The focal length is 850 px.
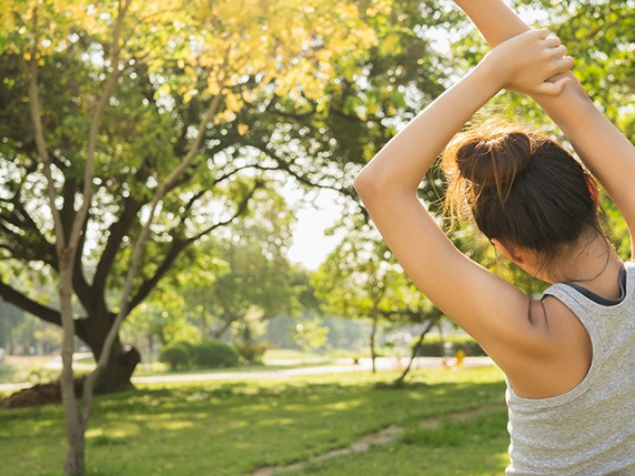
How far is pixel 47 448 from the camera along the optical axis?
13.1m

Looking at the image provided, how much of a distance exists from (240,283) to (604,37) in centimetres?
3911

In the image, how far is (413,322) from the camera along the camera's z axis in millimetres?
32442

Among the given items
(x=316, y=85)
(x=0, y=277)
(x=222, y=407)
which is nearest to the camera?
(x=316, y=85)

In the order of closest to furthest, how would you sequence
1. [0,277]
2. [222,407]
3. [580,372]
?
[580,372] < [222,407] < [0,277]

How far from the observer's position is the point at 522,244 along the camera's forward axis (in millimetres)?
1610

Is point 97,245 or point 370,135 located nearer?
point 370,135

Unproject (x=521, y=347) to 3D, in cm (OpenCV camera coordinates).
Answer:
(34, 18, 143)

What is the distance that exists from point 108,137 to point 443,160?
15789 mm

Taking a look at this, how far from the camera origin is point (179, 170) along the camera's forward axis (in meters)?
10.6

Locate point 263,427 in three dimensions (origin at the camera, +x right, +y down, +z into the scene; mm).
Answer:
(-932, 3281, 14666)

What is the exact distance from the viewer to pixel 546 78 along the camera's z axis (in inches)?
62.8

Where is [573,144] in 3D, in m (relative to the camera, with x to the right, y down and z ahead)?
(0.50, -0.18, 1.68)

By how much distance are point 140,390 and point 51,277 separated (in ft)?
15.2

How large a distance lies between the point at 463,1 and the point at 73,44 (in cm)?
1702

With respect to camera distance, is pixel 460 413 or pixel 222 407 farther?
pixel 222 407

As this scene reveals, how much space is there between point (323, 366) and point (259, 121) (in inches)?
1238

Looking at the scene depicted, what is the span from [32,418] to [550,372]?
18.6m

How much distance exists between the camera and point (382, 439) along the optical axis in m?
12.9

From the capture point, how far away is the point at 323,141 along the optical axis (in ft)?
73.4

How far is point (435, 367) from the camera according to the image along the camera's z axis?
127 feet

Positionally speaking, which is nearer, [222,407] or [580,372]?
[580,372]

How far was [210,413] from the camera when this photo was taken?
17.9 meters
